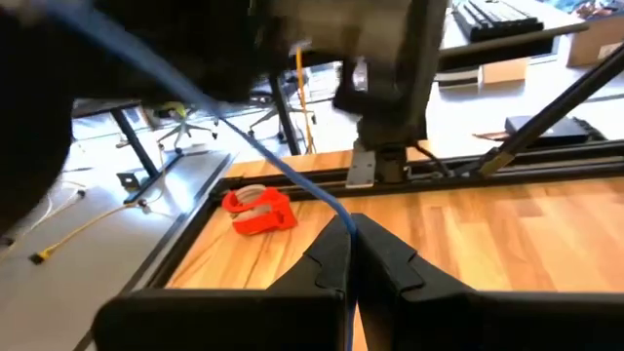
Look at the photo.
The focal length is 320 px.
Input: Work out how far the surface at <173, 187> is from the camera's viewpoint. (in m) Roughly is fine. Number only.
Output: 2.7
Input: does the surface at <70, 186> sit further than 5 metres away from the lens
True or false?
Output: False.
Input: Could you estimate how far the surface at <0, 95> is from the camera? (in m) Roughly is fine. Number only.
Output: 0.1
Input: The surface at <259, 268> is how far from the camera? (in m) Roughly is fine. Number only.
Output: 0.5
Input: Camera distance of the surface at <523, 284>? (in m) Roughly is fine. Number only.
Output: 0.4
